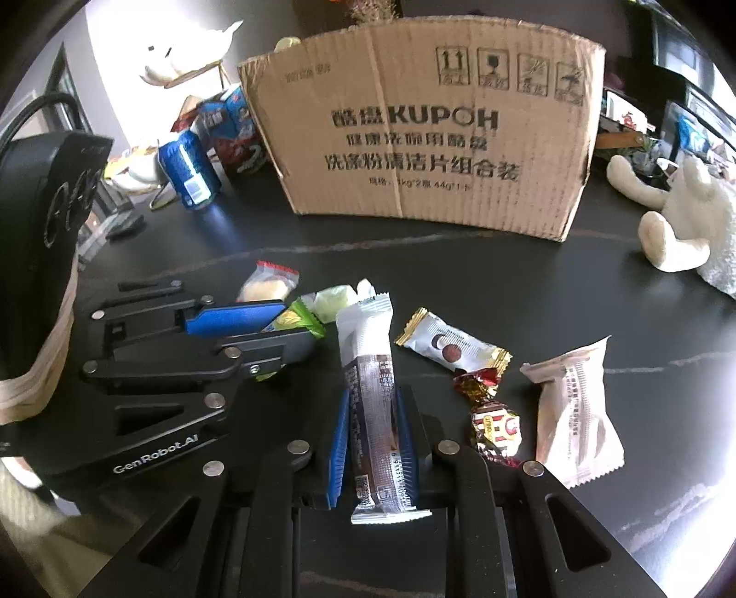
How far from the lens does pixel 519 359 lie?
0.443 ft

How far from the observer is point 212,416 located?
76 millimetres

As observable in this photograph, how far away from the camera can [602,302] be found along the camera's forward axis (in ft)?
0.464

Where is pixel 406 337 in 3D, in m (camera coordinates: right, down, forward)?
(0.018, 0.011, 0.148)

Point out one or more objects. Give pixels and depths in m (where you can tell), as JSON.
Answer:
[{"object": "white plush toy", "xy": [689, 216]}, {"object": "blue can", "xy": [189, 170], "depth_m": 0.273}, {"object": "blue snack box", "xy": [232, 134], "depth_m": 0.287}, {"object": "long white-and-brown snack bar", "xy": [370, 396], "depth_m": 0.114}, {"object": "red-gold candy", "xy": [494, 421], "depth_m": 0.104}, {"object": "white tiered dish", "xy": [184, 60]}]

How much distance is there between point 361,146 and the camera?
0.165m

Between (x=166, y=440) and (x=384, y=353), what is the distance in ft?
0.309

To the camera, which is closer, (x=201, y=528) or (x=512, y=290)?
(x=201, y=528)

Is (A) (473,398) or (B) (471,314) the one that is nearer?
(A) (473,398)

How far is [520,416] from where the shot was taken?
0.118 metres

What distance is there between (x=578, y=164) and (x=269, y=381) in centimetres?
22.6

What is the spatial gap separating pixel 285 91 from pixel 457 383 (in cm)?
20.6

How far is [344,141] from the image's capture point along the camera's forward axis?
0.165 metres

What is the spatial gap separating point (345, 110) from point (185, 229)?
268 mm

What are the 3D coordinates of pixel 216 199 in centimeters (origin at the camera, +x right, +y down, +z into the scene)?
(-21.1, -15.8, 31.8)

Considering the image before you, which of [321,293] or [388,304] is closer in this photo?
[388,304]

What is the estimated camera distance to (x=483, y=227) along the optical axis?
0.629 feet

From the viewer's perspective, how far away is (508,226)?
0.181 meters
